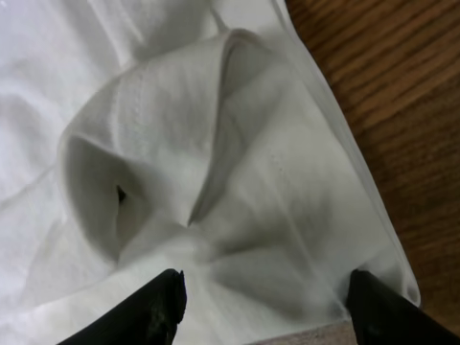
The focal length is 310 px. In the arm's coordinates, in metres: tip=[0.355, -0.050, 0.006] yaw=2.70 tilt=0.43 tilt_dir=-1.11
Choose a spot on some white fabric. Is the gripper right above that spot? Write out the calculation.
White fabric: at (210, 129)
Spot straight below the gripper: (285, 261)
Offset right in the image: about -0.027 m
Offset up in the image: about 0.046 m
Image right, in the arm's axes = (cos(yaw), sin(yaw)) = (cos(2.70), sin(2.70)) = (-0.904, 0.427)
Image up, in the arm's axes = (-sin(yaw), cos(yaw)) = (-0.427, -0.904)
Move = offset right * image right + offset up * image up = -0.027 * (-0.904, 0.427) + 0.046 * (-0.427, -0.904) = (0.005, -0.053) m
New position = tip + move = (0.355, -0.050) + (0.005, -0.053) = (0.360, -0.103) m
Distance to move = sqrt(0.005^2 + (-0.053)^2) = 0.053 m
Lined up (within 0.02 m)? 0.053 >= 0.02, so no
